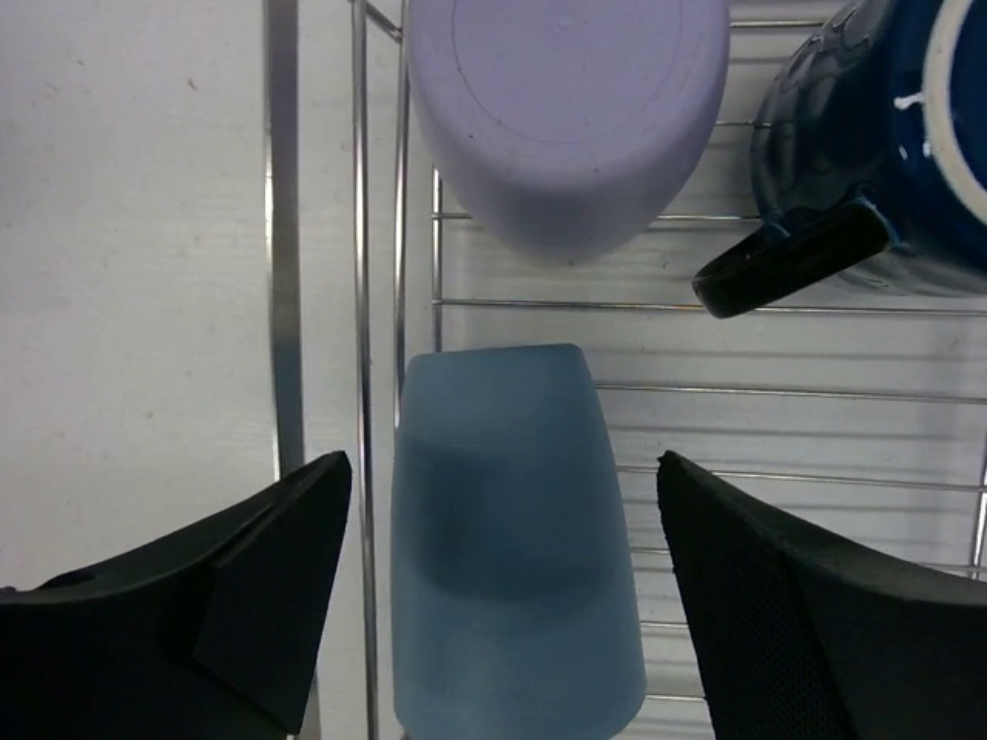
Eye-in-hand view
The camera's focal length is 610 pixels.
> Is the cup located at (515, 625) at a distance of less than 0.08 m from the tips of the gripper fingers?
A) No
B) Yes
B)
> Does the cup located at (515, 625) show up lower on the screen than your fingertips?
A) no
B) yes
B)
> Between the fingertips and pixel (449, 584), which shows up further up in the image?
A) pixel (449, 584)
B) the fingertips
B)
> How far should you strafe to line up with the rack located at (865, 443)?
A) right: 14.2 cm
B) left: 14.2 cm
A)
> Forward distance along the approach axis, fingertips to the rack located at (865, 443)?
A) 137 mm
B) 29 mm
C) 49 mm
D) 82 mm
C)
